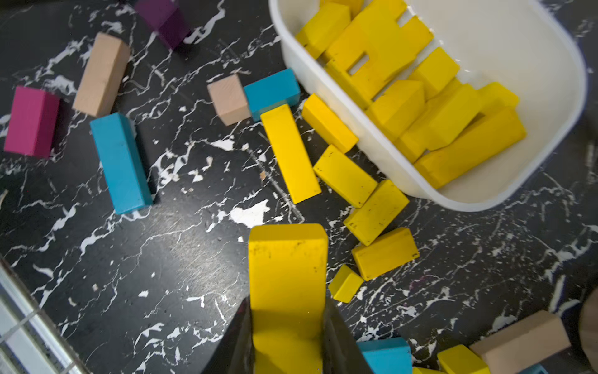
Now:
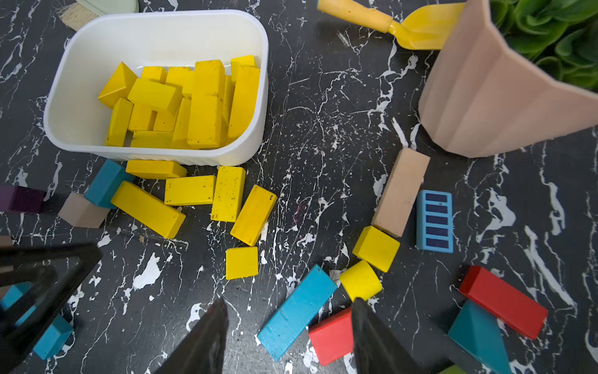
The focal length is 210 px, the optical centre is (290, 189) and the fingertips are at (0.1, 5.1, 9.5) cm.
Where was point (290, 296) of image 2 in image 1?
[366, 346]
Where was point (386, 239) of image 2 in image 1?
out of view
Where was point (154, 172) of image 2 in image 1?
[331, 132]
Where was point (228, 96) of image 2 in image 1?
[468, 123]
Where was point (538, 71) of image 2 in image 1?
out of view
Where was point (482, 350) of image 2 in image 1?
out of view
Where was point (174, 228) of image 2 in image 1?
[305, 199]
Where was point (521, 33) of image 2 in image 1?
out of view
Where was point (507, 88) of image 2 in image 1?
out of view
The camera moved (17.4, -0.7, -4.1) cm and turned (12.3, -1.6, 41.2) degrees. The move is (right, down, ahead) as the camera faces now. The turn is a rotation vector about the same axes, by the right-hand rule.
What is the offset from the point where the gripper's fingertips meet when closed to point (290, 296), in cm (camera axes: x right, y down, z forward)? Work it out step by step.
Match in image 1: (366, 346)
Lens distortion: small
Corrected for the turn = (366, 346) rotated by (-12.3, 1.6, -41.2) degrees = (504, 312)
Parallax in x = 504 - 290 = 214 px
Pixels from centre = 504 - 290 = 214 px
Depth = (focal length * move right - pixels from centre * move ahead) / parallax = (210 * 17.4 - 214 * (-4.1)) / 214 = (3654 - (-877.4)) / 214 = 4531.4 / 214 = 21.2 cm
Right of the camera: about 0.0 cm
Down from the camera: about 10.0 cm
Offset = (right, down, depth) - fingertips = (0.0, 10.0, 21.2) - (0.1, 5.1, 9.5) = (-0.1, 4.9, 11.7) cm
Between the fingers? no
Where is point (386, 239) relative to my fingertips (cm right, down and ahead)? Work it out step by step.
Match in image 1: out of view, so can't triangulate
Depth by eye: about 20.1 cm
Right of the camera: about 9.2 cm
Down from the camera: about 4.5 cm
Offset = (right, down, depth) - fingertips = (9.2, 4.5, 20.1) - (0.1, 5.1, 9.5) = (9.1, -0.6, 10.6) cm
Between the fingers? no
